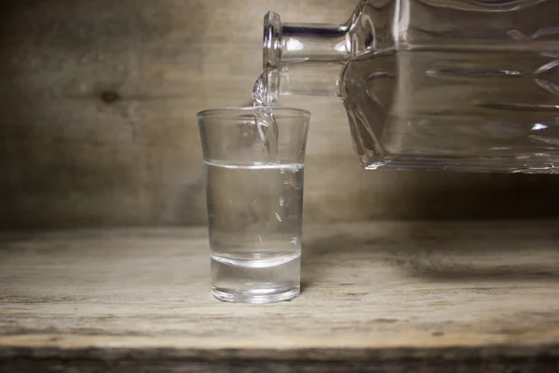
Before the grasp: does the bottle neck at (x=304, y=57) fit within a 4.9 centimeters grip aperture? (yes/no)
yes
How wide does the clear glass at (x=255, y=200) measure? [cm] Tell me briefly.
3.7 centimeters, roughly.
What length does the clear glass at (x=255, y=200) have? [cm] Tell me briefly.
close to 7.5 centimeters
